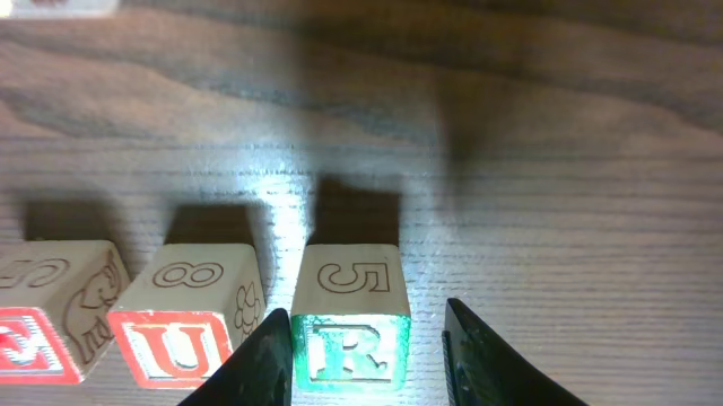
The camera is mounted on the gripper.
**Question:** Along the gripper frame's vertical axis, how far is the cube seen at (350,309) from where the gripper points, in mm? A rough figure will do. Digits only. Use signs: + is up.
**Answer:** +9

